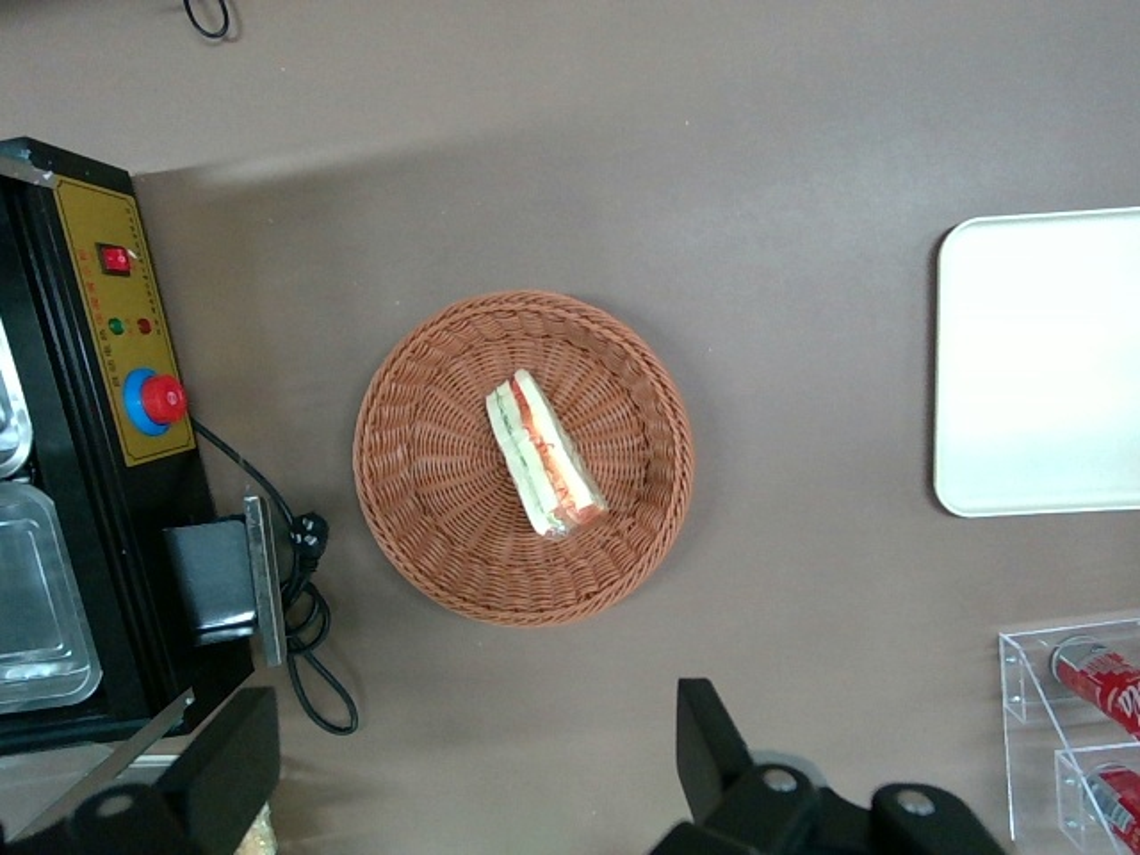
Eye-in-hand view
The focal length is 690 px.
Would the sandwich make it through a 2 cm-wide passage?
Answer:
no
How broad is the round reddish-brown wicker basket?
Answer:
29.0 cm
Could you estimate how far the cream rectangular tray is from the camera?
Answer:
60.6 cm
